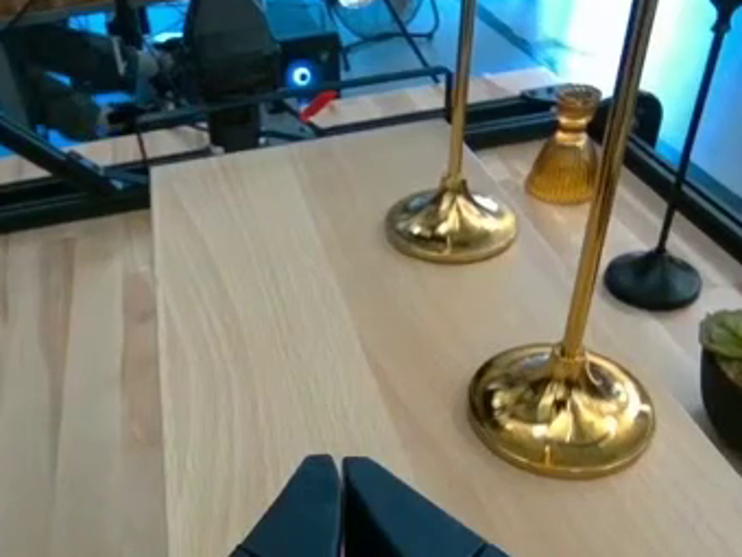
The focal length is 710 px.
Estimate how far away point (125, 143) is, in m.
0.849
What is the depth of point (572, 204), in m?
0.644
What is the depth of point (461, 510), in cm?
24.0
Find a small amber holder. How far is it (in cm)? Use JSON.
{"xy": [566, 143], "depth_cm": 63.9}
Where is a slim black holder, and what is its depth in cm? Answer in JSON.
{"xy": [660, 271], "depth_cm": 53.4}
